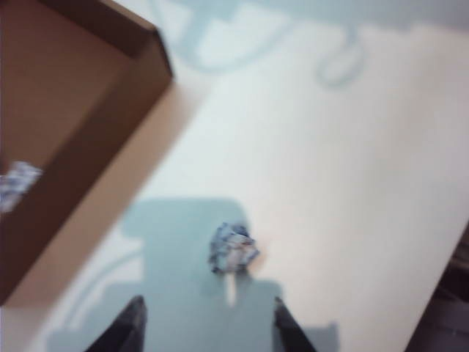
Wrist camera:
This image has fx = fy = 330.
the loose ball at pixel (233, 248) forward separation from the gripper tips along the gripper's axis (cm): 9.9
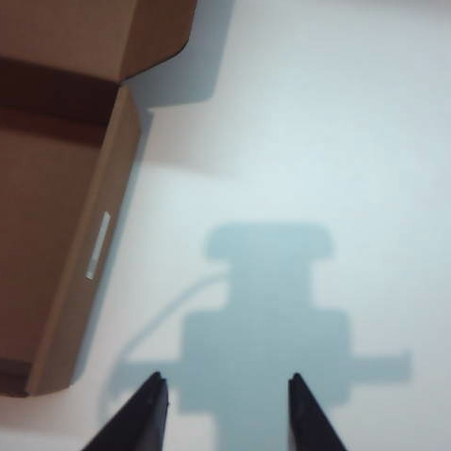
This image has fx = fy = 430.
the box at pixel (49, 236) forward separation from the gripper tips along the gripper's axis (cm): 18.6
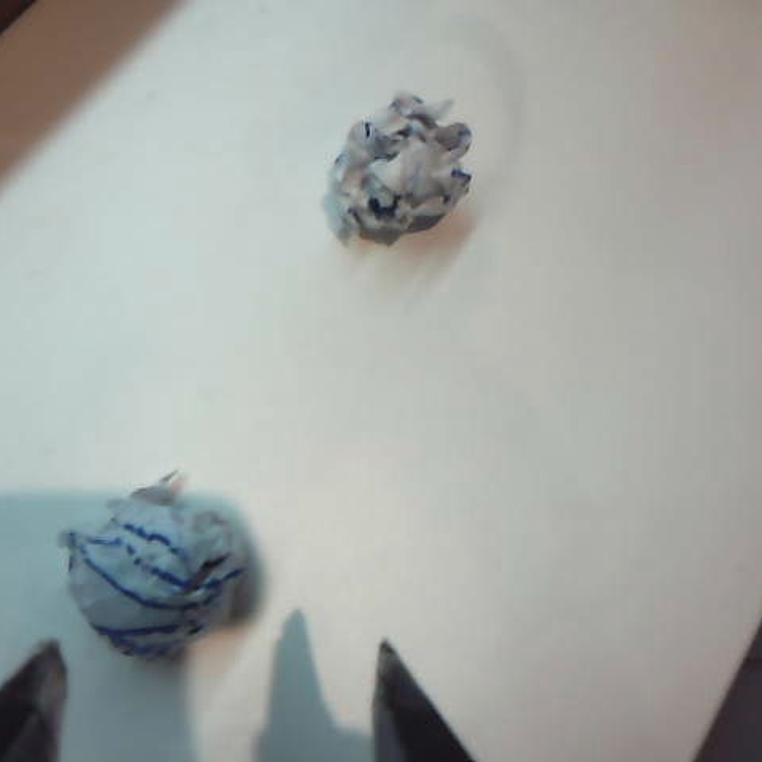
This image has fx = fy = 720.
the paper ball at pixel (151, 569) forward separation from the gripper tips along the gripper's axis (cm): 3.6
